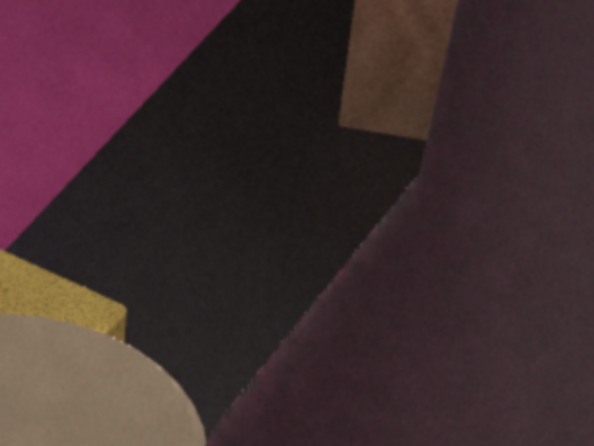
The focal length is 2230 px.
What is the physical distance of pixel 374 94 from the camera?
2.128 feet

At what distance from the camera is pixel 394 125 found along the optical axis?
65.5cm

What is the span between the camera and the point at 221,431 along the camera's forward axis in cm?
28.3

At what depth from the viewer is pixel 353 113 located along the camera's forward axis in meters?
0.654
